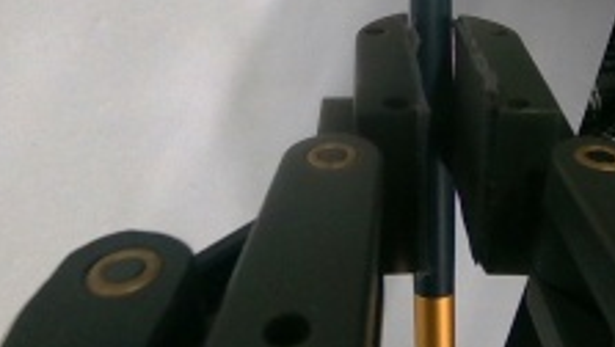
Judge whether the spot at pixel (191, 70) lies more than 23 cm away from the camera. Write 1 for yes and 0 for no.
0
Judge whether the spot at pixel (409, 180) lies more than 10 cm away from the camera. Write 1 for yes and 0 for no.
0
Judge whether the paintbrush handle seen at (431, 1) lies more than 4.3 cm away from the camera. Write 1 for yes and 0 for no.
1
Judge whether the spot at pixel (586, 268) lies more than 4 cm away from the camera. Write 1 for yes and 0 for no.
1
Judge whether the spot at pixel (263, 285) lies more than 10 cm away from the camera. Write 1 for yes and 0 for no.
0
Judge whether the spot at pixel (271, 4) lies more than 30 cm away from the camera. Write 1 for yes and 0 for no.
0
